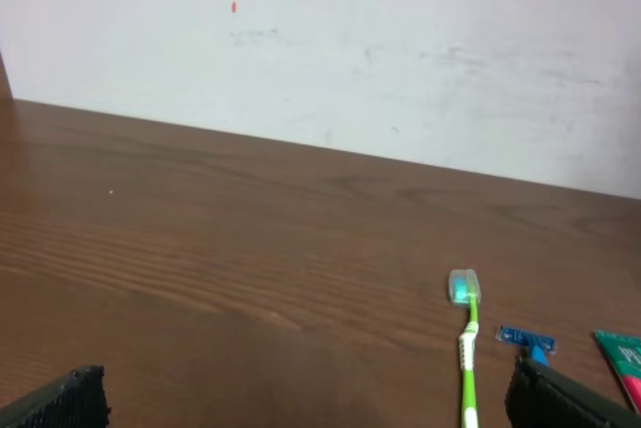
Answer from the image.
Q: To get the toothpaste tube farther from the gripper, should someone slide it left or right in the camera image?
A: right
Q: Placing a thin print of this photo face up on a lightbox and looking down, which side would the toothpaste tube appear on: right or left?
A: right
